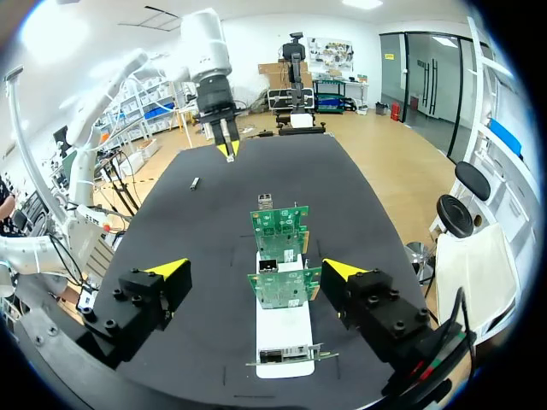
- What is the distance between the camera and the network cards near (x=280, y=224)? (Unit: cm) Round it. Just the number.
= 21
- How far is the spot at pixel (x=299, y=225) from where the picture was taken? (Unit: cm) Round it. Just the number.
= 21
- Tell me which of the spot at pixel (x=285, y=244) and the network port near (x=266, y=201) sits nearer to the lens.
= network port near (x=266, y=201)
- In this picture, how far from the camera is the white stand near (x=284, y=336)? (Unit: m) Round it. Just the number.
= 0.20
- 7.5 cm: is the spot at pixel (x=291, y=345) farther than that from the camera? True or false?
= true
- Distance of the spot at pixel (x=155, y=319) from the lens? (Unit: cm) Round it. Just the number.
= 5
